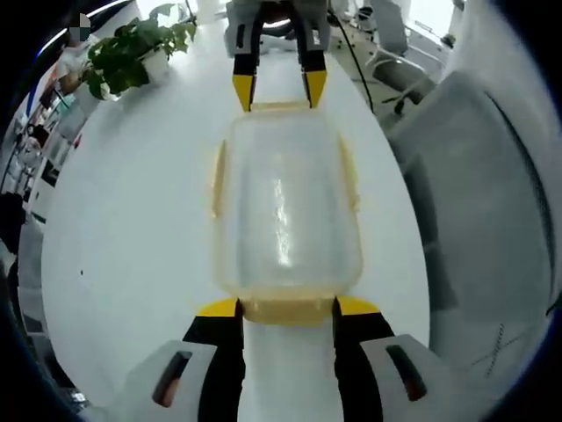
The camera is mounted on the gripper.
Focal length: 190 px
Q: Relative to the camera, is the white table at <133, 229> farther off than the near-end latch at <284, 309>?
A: Yes
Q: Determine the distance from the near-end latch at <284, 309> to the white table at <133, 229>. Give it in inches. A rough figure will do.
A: About 10 in apart.
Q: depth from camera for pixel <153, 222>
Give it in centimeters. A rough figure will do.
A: 21 cm.
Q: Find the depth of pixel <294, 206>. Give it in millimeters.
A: About 186 mm from the camera.
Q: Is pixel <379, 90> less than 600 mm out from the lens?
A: No
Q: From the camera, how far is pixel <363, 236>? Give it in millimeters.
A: It's roughly 198 mm from the lens.
